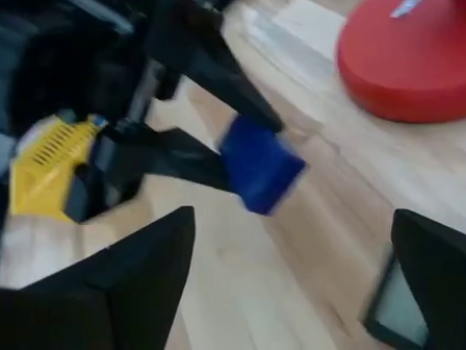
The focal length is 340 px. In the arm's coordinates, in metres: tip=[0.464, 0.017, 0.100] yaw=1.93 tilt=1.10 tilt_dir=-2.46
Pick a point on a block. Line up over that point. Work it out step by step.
Block: pixel (260, 166)
Where the gripper would land: (380, 298)
Gap right in the picture ~ -0.027 m
Gap up in the picture ~ 0.047 m
Picture right, in the arm's axes = (cos(yaw), sin(yaw)) = (cos(1.93), sin(1.93)) = (-0.352, 0.936)
Picture up, in the arm's axes = (-sin(yaw), cos(yaw)) = (-0.936, -0.352)
Move = gap right * picture right + gap up * picture up = -0.027 * (-0.352, 0.936) + 0.047 * (-0.936, -0.352) = (-0.034, -0.042) m
Target = tip + move = (0.464, 0.017) + (-0.034, -0.042) = (0.430, -0.025) m
Distance to move = sqrt((-0.034)**2 + (-0.042)**2) = 0.054 m
Lined up to begin with (within 0.02 m)? 0.054 >= 0.02, so no
